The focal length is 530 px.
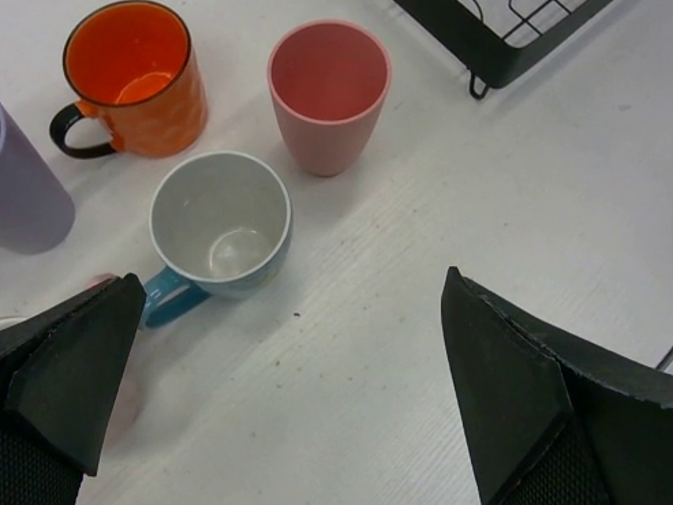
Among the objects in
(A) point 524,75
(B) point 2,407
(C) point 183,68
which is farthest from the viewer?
(A) point 524,75

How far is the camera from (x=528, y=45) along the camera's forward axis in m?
0.377

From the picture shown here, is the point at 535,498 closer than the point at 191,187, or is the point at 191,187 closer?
the point at 535,498

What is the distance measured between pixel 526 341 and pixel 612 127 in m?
0.413

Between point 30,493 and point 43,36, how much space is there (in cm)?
46.8

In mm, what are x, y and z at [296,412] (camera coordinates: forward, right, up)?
(369, -28, -110)

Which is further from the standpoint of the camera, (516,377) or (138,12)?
(138,12)

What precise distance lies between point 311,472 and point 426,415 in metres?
0.087

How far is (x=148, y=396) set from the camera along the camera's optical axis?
1.206 feet

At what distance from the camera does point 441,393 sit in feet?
1.239

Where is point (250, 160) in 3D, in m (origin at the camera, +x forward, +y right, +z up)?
(0.312, -0.051, 0.055)

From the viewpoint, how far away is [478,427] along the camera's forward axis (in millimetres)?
121

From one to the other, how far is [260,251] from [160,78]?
0.172m

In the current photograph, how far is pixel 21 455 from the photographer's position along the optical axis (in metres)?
0.092

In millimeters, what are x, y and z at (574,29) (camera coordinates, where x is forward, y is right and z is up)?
(432, 193, 182)

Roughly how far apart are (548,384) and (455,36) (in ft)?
1.250

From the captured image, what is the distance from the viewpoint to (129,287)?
0.481 ft

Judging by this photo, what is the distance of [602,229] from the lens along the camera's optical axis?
41.7 centimetres

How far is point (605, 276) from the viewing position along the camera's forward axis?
0.407m

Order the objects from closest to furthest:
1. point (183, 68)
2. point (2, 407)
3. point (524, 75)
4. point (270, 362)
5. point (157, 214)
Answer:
point (2, 407)
point (157, 214)
point (183, 68)
point (270, 362)
point (524, 75)

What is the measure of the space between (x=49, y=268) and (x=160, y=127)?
13.6 centimetres

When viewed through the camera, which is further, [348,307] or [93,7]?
[93,7]

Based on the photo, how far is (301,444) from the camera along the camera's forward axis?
1.193 feet
